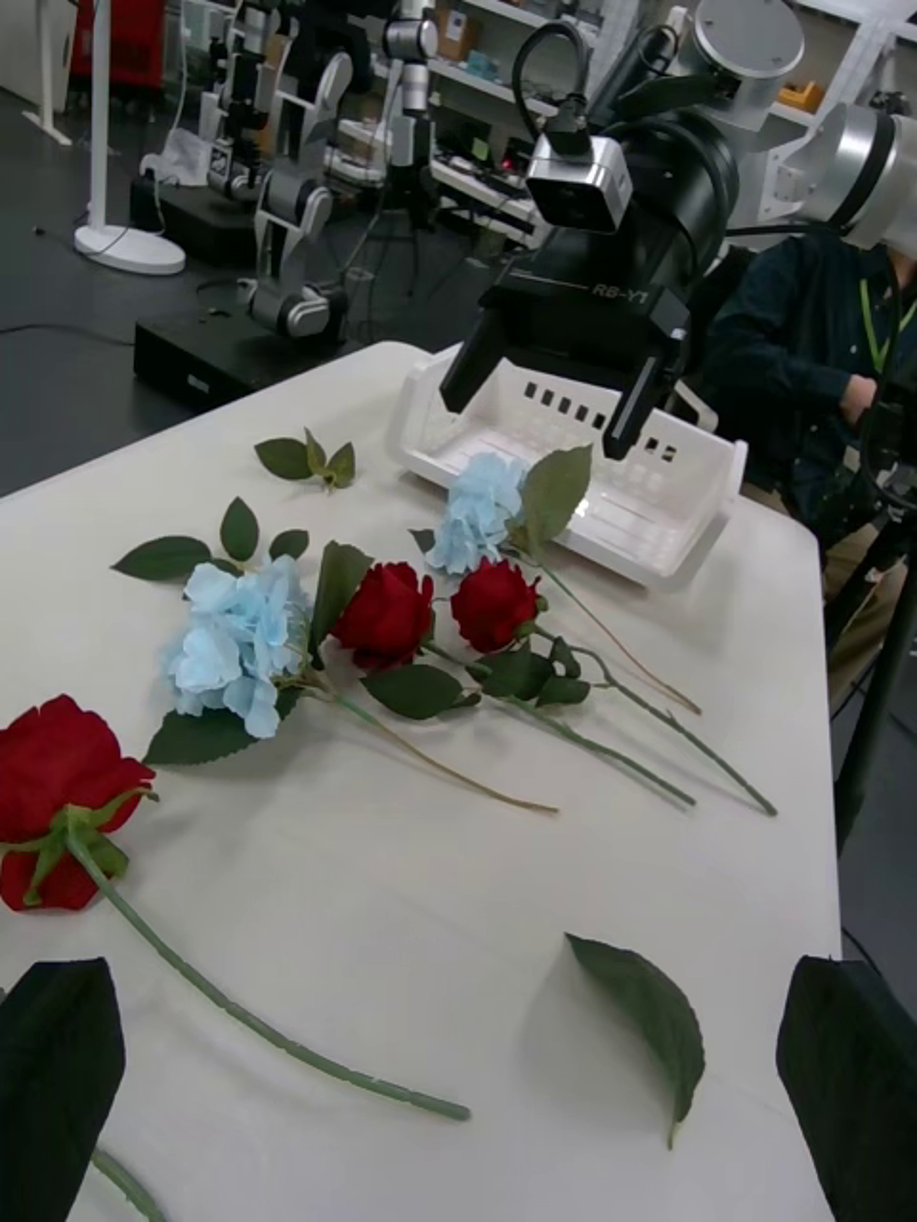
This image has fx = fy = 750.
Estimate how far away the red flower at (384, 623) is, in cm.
57.8
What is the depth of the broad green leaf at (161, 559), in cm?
57.1
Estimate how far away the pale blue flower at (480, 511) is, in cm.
70.7
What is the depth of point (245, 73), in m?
2.224
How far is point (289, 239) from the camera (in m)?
2.262
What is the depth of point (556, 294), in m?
0.400
